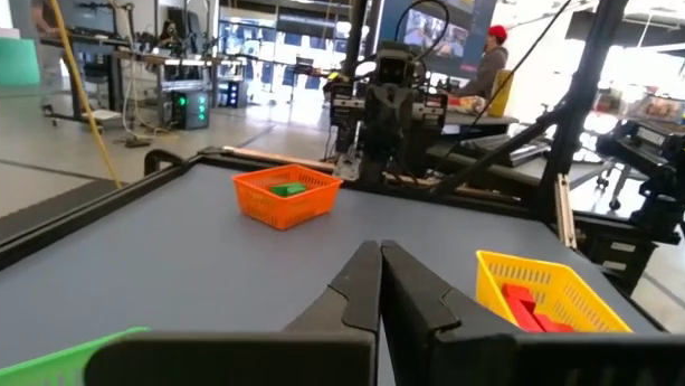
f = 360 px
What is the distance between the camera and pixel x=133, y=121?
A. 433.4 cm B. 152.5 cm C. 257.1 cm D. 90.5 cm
A
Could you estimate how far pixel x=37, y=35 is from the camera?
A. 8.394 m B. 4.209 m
B
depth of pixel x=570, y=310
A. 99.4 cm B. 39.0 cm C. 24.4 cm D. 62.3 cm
B
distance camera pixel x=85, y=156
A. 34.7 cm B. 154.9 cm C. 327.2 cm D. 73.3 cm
C
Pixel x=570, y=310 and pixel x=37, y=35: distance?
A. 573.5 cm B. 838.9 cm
A
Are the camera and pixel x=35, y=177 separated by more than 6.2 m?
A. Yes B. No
B
